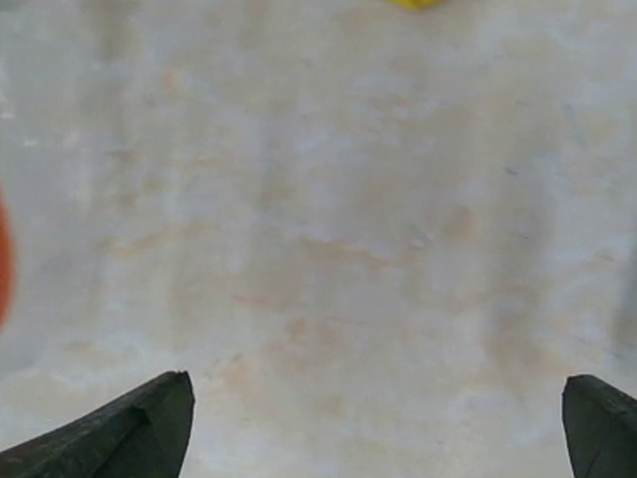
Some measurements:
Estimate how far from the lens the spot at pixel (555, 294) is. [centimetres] About 32.4 centimetres.
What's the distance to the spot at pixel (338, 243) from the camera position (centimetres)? About 37.2 centimetres.
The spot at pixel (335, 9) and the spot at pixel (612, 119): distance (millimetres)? About 165 millimetres.
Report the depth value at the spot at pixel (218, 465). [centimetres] About 39.6 centimetres.
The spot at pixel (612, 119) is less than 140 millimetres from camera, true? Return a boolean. False
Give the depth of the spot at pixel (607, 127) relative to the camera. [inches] About 12.5 inches.
